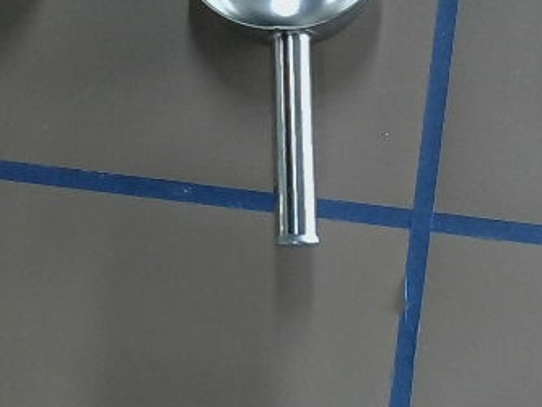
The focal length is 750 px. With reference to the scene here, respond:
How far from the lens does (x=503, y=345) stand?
0.362m

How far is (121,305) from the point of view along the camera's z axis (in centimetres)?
38.0

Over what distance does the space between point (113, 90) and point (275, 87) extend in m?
0.096

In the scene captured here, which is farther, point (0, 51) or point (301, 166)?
point (0, 51)

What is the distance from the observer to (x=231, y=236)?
376mm

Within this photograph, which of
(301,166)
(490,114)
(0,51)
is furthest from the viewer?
(0,51)

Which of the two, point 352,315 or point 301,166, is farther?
point 352,315

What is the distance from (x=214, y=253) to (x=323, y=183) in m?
0.064

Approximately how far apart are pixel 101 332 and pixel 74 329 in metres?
0.014

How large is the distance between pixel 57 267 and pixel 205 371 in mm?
90

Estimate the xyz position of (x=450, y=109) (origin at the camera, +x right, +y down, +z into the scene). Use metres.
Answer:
(0.089, -0.047, 0.368)

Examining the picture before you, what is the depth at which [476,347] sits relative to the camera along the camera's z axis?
0.363 m

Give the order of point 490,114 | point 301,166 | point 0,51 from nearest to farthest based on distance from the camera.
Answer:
1. point 301,166
2. point 490,114
3. point 0,51

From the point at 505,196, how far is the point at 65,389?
9.30 inches

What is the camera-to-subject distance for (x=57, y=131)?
386mm

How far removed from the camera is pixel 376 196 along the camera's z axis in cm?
37.0

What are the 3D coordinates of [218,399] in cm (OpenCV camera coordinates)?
(-2.5, 9.6, 37.4)

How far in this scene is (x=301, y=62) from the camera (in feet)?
1.089

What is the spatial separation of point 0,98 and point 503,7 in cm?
25.7

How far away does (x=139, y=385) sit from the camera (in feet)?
1.239

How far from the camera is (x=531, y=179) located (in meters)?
0.363

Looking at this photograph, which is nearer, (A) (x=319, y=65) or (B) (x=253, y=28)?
(B) (x=253, y=28)

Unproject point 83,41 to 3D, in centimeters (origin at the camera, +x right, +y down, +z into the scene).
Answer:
(-9.4, -8.2, 38.7)
